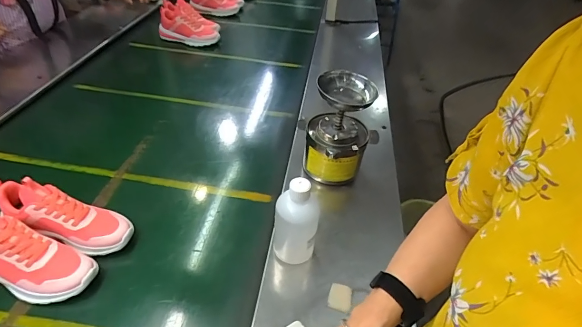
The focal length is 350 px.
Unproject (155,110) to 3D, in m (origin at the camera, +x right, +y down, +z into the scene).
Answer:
(-0.476, -0.185, 1.226)

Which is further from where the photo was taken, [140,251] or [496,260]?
[140,251]

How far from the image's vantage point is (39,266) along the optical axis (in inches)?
22.90

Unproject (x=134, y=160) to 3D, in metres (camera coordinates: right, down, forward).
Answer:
(-0.400, -0.008, 0.889)

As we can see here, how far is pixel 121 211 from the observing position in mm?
732

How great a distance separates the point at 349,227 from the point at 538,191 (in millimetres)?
529

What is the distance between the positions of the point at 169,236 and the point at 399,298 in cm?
49.1

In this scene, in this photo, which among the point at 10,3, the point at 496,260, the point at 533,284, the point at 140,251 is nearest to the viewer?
the point at 533,284

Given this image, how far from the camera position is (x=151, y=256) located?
2.240ft

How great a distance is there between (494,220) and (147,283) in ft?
1.927

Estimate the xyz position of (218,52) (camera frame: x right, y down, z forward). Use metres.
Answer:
(-0.324, -0.501, 1.566)

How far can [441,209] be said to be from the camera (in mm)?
439

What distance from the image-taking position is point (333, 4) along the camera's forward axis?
1973mm

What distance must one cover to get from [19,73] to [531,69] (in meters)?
1.573

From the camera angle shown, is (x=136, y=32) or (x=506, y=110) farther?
(x=136, y=32)

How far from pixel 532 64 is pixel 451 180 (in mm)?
162

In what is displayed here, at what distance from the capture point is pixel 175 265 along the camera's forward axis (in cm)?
68.5

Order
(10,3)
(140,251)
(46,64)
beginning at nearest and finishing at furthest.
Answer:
(140,251)
(10,3)
(46,64)

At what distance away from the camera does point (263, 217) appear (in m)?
0.779

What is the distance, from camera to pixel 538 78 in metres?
0.258

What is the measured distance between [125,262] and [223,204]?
0.227 metres

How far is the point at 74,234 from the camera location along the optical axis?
0.638 metres

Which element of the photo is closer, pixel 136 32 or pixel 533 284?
pixel 533 284
